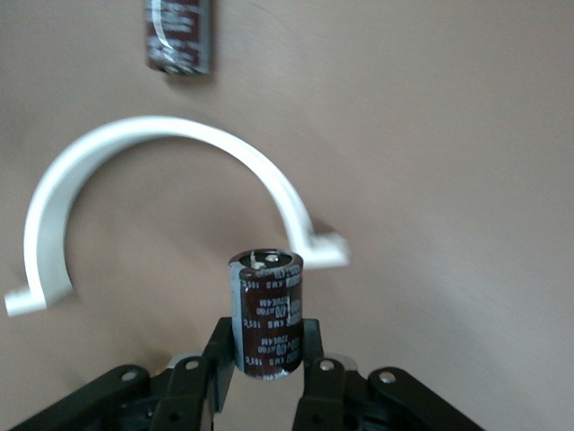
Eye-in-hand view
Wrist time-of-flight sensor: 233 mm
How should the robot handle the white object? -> Grip it gently by its curved band so that the thin arc doesn't bend or snap.
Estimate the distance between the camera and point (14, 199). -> Approx. 21.2 centimeters
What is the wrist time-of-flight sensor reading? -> 233 mm
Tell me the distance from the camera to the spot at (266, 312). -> Approx. 12.8 centimeters
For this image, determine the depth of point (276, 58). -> Approx. 19.0 centimeters
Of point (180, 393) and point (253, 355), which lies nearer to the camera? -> Point (180, 393)
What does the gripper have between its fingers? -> It has a dark brown cylindrical capacitor with pale printed text between its fingers.
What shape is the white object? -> It is a half-circle arc with a small flat tab at each end.
